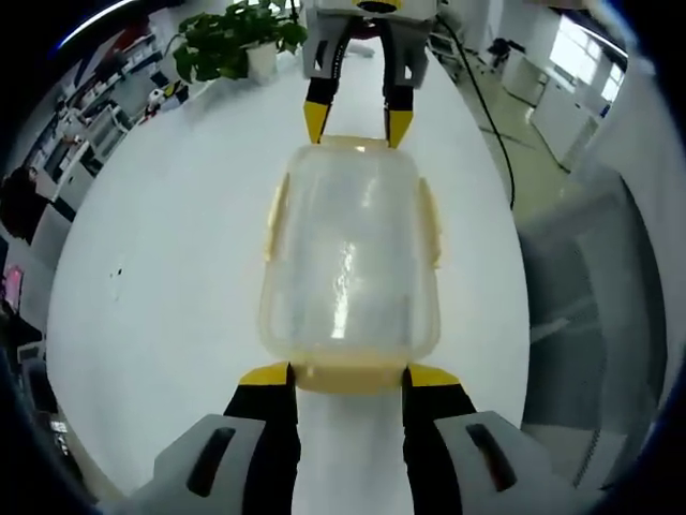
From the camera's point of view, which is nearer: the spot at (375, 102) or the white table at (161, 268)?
the white table at (161, 268)
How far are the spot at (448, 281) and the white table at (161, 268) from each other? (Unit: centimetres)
around 36.0 cm
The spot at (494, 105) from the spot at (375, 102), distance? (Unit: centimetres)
around 266.3 cm
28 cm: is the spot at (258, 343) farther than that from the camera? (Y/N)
N
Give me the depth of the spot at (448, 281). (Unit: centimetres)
around 22.0 cm
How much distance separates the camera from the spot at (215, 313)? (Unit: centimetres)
around 21.1 cm
